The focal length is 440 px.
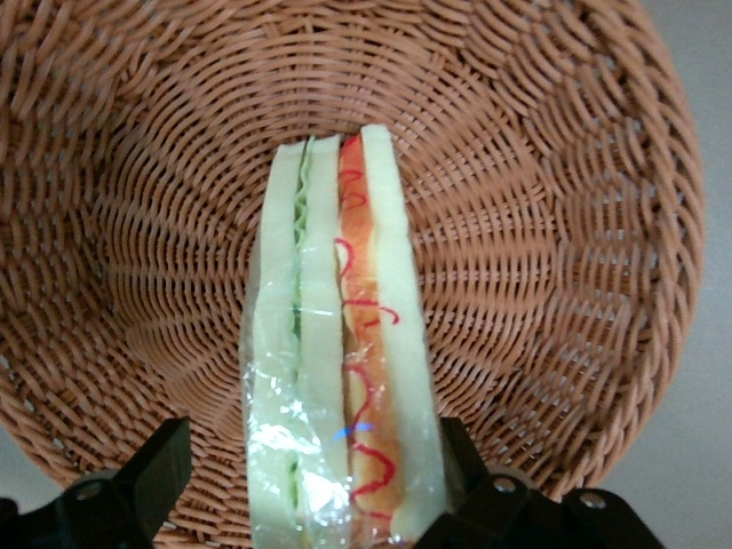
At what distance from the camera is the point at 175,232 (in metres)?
0.205

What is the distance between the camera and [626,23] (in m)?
0.141

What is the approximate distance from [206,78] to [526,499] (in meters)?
0.195

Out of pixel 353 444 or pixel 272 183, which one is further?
pixel 272 183

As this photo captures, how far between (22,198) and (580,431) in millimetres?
252

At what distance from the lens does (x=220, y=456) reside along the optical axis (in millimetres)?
232

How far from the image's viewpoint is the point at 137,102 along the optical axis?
0.641 feet

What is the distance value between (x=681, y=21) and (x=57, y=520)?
10.46 inches

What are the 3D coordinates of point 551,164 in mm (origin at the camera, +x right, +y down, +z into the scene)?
(77, -49, 186)

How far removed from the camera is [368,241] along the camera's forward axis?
0.461ft

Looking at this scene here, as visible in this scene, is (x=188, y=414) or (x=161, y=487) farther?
(x=188, y=414)

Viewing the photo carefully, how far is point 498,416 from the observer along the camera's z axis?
0.219 m

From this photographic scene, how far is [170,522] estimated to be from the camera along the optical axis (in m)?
0.207

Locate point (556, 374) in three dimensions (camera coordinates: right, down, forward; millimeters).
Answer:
(85, 43, 200)

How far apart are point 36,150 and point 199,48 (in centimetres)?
7.9

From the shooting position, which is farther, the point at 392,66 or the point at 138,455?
the point at 392,66

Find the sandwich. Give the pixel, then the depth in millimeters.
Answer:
[337, 366], 126 millimeters

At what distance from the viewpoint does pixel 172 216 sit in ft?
0.668
